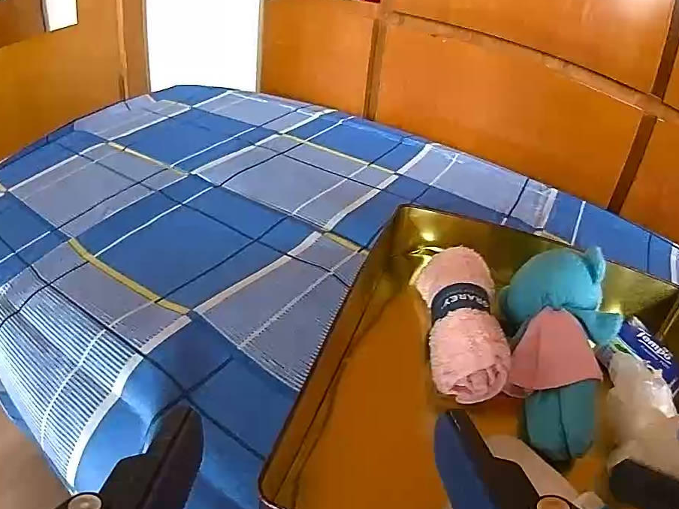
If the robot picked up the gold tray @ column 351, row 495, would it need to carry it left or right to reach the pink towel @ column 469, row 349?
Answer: right
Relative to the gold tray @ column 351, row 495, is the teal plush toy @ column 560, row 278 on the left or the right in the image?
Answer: right
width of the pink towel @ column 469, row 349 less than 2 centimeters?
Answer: no
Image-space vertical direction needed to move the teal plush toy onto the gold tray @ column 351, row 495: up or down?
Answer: down
